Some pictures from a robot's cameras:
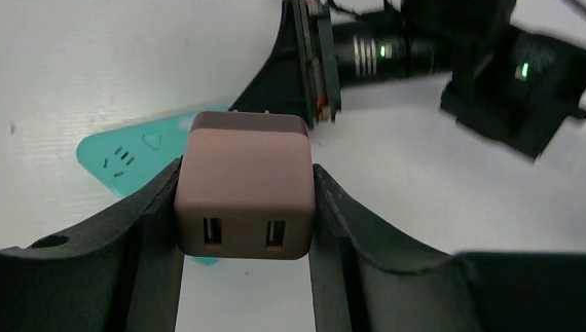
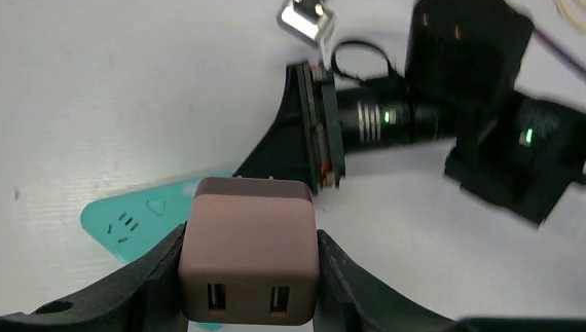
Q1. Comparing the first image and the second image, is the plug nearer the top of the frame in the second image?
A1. No

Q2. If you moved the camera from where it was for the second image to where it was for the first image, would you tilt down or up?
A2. Down

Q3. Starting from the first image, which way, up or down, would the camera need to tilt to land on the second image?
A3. Up

